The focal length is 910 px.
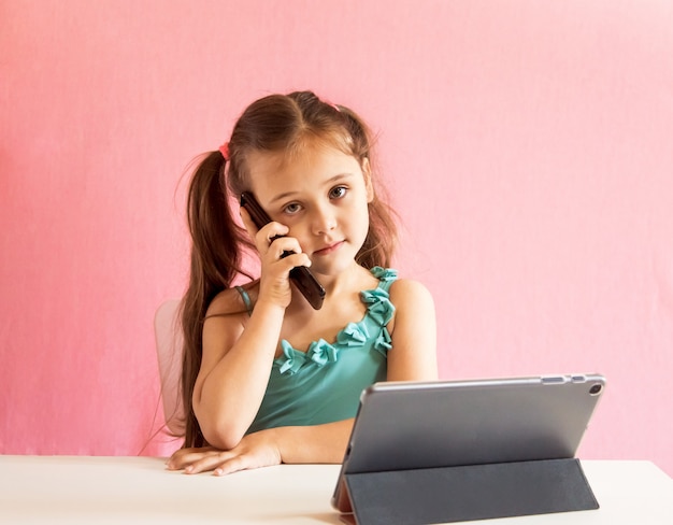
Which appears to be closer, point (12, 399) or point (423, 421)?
point (423, 421)

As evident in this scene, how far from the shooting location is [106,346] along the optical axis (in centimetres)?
193

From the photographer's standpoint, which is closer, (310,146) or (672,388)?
(310,146)

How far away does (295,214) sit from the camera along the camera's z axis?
1.30 m

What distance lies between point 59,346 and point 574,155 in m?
1.17

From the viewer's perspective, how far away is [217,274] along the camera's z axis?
147cm

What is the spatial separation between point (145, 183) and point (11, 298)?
14.7 inches

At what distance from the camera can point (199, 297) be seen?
1.45 m

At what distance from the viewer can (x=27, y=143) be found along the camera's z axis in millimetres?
1915

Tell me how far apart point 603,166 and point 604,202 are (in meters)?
0.08

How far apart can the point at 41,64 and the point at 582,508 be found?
60.3 inches

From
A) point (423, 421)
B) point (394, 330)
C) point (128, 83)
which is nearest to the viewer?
point (423, 421)

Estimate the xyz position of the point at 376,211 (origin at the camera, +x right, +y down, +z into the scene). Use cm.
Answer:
(7, -9, 158)

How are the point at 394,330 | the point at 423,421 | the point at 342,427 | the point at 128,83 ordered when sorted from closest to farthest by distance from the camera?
the point at 423,421, the point at 342,427, the point at 394,330, the point at 128,83

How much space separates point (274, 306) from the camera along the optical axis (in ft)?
4.22

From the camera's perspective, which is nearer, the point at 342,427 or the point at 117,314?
the point at 342,427

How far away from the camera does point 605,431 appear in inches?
78.7

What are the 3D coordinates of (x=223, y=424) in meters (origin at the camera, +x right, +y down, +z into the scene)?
(-0.15, 0.21, 1.19)

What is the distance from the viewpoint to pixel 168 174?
1.92m

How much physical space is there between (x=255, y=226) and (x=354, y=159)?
0.18 m

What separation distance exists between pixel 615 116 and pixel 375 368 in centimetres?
94

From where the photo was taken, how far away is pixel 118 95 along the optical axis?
6.31 feet

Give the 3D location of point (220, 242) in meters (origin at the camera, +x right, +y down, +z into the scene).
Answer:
(-0.19, -0.03, 1.51)
